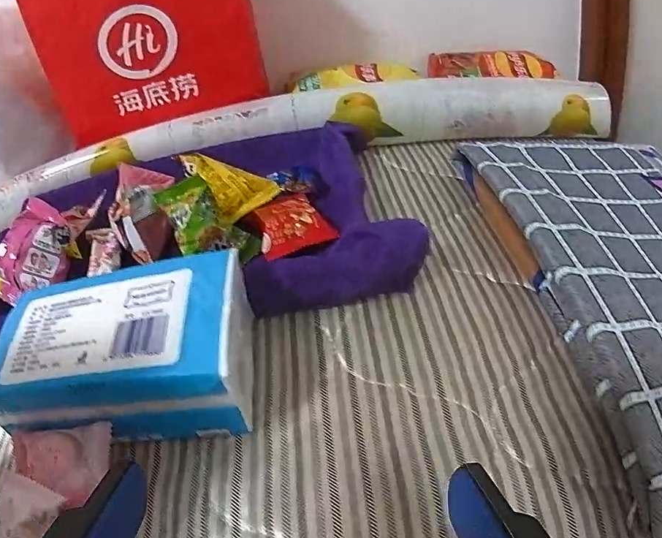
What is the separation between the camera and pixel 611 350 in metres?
0.20

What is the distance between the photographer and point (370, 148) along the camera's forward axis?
45.9 cm

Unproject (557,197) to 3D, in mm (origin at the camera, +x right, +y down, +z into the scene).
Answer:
(166, -58, 301)

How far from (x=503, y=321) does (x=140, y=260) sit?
0.877ft

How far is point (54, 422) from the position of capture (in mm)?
199

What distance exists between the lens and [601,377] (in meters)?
0.20

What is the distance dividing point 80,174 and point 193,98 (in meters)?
0.14

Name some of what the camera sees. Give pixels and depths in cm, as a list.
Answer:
- grey checked folded cloth (654, 303): 22.6 cm

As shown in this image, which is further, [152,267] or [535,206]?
[535,206]

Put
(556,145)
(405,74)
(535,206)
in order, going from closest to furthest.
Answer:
1. (535,206)
2. (556,145)
3. (405,74)

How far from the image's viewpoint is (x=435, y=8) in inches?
20.10

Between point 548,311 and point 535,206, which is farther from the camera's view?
point 535,206

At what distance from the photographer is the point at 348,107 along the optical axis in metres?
0.41

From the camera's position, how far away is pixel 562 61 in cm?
55.7

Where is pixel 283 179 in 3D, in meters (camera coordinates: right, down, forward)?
(-0.040, -0.077, 0.381)

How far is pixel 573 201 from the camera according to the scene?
0.997ft

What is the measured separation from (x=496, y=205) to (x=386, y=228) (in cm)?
10.8

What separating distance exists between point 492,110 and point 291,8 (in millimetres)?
272
